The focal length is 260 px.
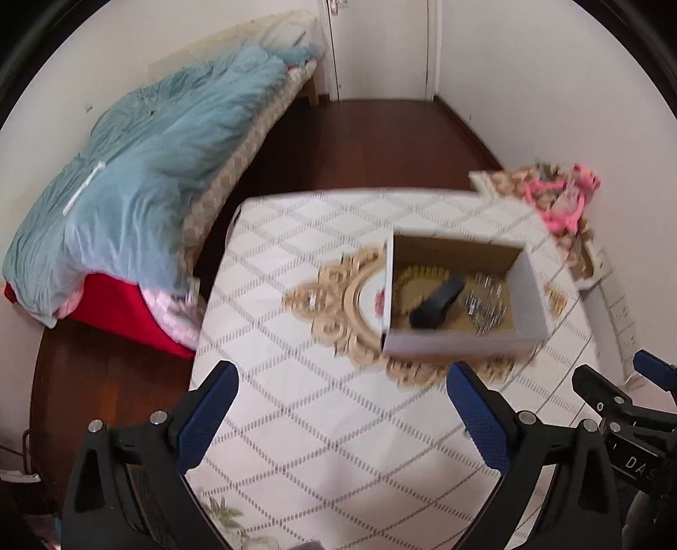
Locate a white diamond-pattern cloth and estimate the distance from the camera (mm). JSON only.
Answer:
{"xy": [322, 444], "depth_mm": 238}

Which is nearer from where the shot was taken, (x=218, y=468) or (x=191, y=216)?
(x=218, y=468)

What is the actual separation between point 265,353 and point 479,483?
0.297 metres

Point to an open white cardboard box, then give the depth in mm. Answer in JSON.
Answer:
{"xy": [460, 341], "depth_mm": 223}

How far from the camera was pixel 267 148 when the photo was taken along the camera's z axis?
1.469m

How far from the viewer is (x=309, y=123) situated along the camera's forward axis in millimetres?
1638

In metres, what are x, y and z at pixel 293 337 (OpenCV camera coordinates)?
(-0.057, 0.060, 0.307)

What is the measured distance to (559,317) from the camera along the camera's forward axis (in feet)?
0.921

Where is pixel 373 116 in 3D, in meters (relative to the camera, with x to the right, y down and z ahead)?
(0.250, -1.297, 1.651)

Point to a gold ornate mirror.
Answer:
(339, 296)

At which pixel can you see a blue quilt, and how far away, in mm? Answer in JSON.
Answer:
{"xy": [140, 169], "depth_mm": 314}

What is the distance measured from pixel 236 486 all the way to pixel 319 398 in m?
0.150

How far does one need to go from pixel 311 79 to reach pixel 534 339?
7.583 ft

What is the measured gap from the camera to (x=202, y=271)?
1.762 feet

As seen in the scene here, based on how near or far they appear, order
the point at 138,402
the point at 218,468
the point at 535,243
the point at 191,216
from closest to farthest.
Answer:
the point at 218,468
the point at 535,243
the point at 191,216
the point at 138,402

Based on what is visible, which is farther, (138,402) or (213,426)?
(138,402)

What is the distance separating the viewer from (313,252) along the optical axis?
14.72 inches

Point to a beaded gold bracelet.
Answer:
[416,273]

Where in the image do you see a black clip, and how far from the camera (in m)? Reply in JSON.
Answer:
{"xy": [437, 303], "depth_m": 0.259}

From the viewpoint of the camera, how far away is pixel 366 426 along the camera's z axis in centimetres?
24.6

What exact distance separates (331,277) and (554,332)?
0.332 metres

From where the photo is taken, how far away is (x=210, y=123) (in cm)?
48.8

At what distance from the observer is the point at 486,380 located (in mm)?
256
